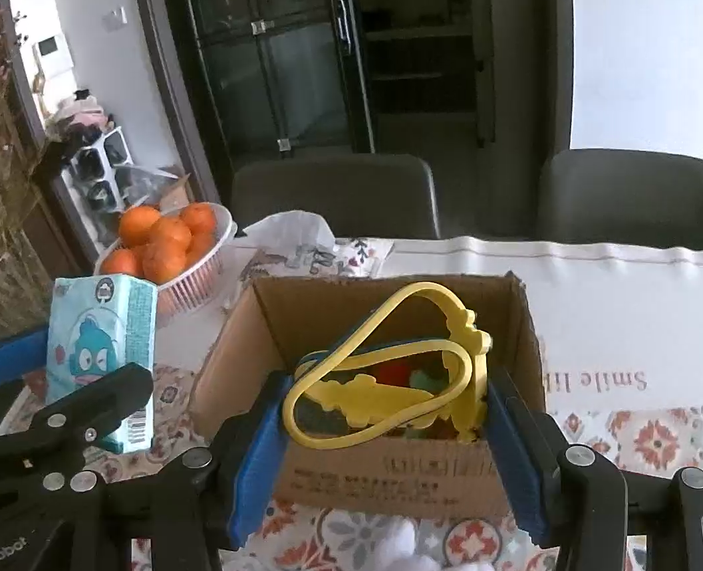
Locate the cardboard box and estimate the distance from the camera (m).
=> (380, 470), 0.243 meters
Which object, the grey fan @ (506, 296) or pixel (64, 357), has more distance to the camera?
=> No grey fan in this image
